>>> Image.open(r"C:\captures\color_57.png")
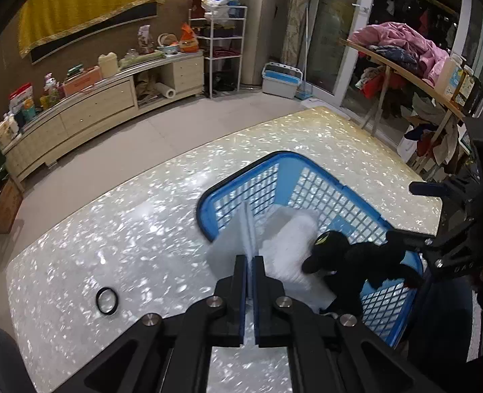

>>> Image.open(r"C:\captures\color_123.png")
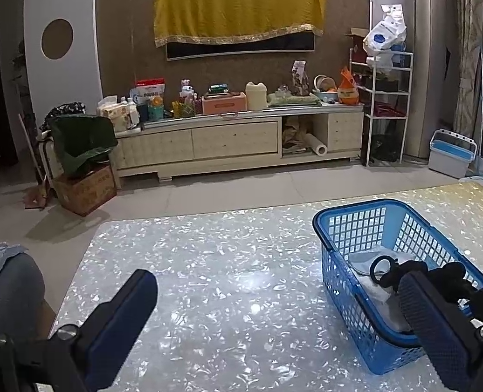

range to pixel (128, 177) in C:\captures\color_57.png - 0.970 m
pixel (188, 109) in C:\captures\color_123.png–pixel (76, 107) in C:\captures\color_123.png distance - 0.838 m
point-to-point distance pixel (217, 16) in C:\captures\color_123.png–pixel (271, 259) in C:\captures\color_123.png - 1.652 m
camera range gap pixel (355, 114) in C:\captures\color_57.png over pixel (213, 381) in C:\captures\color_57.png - 1.491 m
